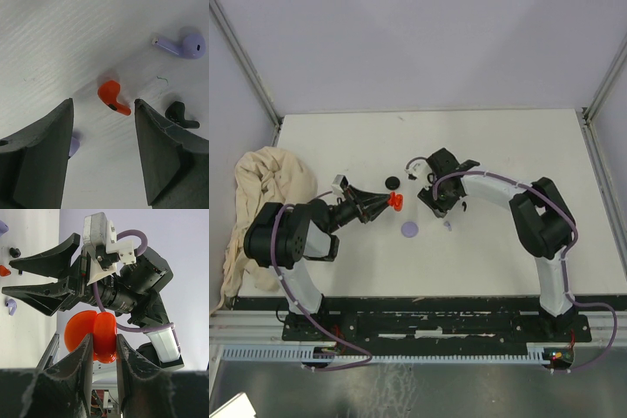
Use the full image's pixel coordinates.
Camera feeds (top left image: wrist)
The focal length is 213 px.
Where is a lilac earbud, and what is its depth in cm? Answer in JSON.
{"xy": [183, 46], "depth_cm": 13.2}
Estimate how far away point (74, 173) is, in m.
0.191
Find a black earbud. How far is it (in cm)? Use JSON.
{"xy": [180, 115], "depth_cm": 15.1}
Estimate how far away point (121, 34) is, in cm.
13.6
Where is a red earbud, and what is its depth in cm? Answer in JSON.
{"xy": [112, 97], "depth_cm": 14.5}
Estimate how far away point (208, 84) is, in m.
0.152
